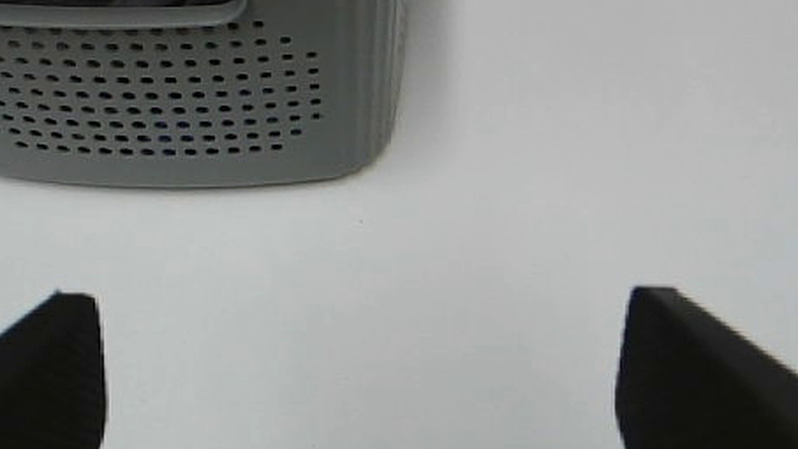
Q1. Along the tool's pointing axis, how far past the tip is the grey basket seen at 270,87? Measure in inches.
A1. 10.1 inches

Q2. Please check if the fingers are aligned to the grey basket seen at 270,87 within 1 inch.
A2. No

